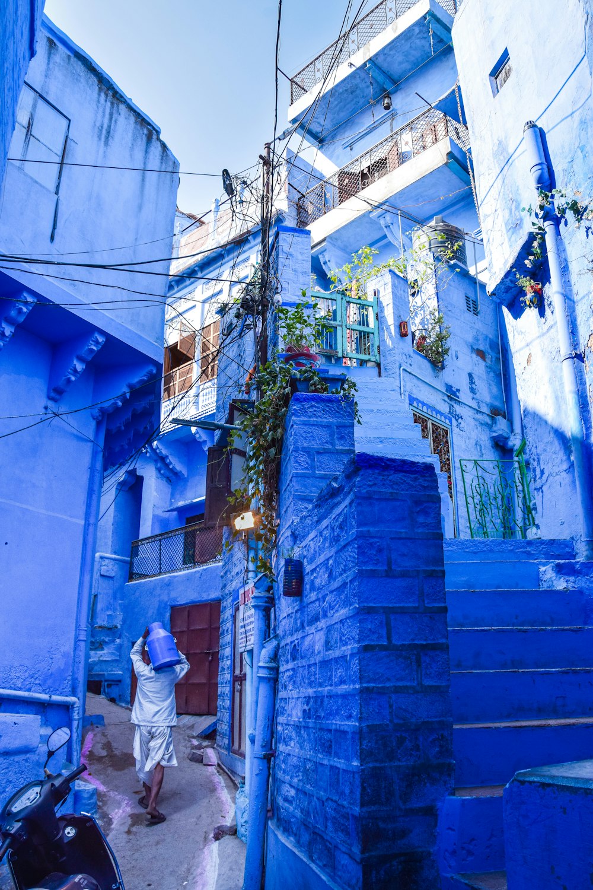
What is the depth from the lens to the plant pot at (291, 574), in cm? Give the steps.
Opposite edges: (292, 558), (290, 596)
Real span across the line of sight ≈ 22.5 cm
Apparent span = √((292 − 290)² + (596 − 558)²) = 38 px
Focal length ≈ 670 px
Depth = focal length × real span / apparent span = 670 × 22.5 / 38 = 396.7 cm
